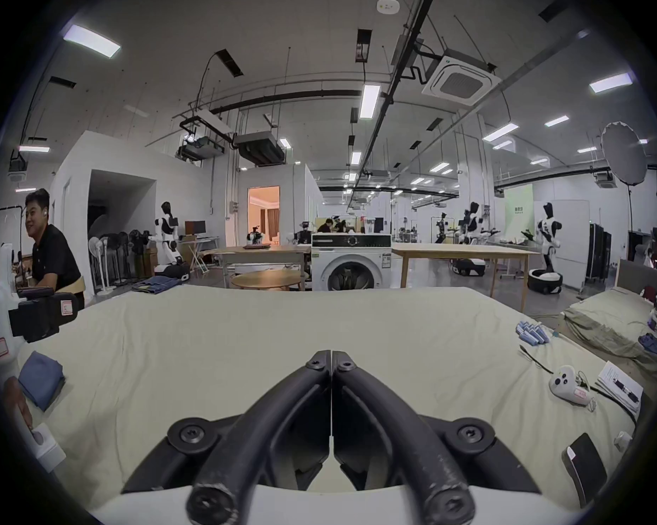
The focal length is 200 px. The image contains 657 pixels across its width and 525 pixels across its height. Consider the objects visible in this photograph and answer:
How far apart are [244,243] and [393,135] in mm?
7639

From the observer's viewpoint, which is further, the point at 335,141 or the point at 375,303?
the point at 335,141

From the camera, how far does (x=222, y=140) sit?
197.76 inches

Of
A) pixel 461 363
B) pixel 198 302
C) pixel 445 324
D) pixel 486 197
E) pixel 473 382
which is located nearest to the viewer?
pixel 473 382

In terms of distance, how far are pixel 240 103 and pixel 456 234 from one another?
23.255ft

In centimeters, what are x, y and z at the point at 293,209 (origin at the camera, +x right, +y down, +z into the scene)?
(-112.6, -172.1, 625.7)

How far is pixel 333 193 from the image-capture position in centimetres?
832.6

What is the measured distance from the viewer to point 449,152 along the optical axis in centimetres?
646.7

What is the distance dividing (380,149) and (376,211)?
125.48 inches

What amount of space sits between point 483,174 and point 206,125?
8080 millimetres

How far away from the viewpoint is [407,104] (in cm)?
493.3

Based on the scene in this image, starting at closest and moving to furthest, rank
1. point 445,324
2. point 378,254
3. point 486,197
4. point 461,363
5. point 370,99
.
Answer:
point 461,363, point 445,324, point 378,254, point 370,99, point 486,197

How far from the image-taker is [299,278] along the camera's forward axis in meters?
1.838

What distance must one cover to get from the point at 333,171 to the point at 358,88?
469.6cm

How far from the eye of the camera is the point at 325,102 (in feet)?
17.145

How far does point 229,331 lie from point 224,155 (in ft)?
21.818

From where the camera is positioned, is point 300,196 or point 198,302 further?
point 300,196

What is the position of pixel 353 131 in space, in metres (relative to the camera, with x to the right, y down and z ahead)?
(1.019, -5.503, 7.239)

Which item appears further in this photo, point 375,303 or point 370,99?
point 370,99

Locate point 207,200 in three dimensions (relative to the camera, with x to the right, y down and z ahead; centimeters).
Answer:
(-385.6, -195.8, 544.7)

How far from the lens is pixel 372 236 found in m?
1.408

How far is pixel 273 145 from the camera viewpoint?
16.182 ft

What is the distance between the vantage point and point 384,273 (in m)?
1.448
